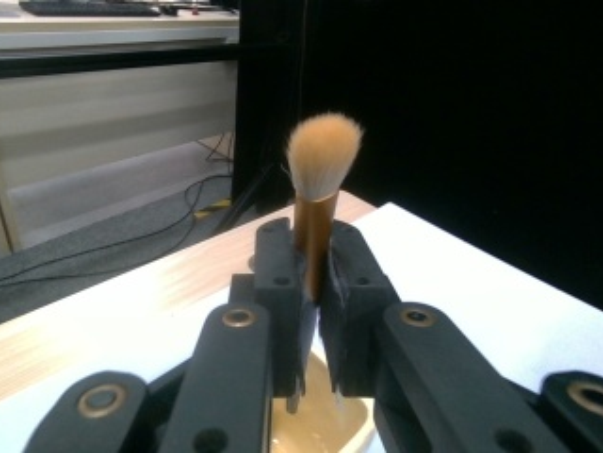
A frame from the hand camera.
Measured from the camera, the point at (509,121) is 105.5 cm away.
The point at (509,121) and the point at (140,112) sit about 118.4 cm from each other.
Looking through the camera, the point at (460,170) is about 117.3 cm away.
